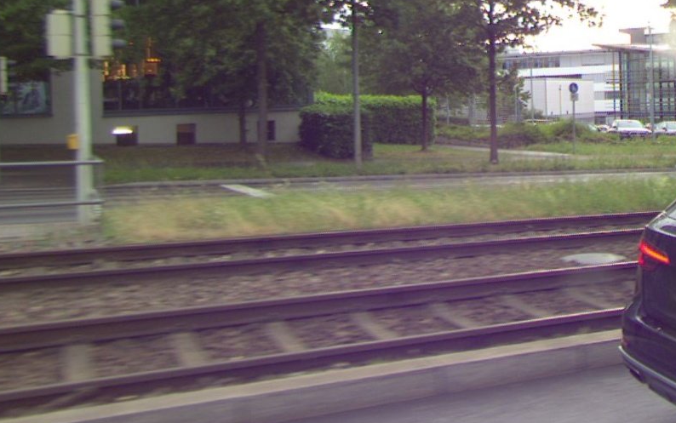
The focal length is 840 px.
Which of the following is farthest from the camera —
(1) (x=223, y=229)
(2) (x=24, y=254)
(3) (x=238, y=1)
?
(3) (x=238, y=1)

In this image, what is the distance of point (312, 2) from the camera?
70.5 ft

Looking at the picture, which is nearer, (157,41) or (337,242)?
(337,242)

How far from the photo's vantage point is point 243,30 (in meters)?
29.5

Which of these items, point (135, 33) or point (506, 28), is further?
point (506, 28)

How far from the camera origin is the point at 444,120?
46788mm

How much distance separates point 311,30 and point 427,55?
767 cm

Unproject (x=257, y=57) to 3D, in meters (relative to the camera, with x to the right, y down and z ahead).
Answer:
(-2.25, -4.23, 24.71)

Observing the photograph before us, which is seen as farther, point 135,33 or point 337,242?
point 135,33

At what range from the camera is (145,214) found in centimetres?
1172

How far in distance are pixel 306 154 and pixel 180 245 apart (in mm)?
16737

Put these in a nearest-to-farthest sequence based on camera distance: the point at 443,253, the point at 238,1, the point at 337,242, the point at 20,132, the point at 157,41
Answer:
the point at 443,253
the point at 337,242
the point at 238,1
the point at 157,41
the point at 20,132

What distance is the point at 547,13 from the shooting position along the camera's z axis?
83.6 feet

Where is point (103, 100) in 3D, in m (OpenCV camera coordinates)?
(-8.56, -4.09, 33.90)

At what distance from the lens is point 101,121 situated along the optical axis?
33.6m

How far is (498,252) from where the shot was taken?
8856 millimetres

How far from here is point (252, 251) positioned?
8776 mm

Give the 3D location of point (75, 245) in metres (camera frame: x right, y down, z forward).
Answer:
(-2.67, 0.31, 9.76)

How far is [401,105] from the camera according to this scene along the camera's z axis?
41016 mm

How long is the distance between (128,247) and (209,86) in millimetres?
25846

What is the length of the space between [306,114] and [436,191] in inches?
859

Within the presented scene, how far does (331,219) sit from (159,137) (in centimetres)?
2388

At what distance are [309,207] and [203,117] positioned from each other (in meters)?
23.8
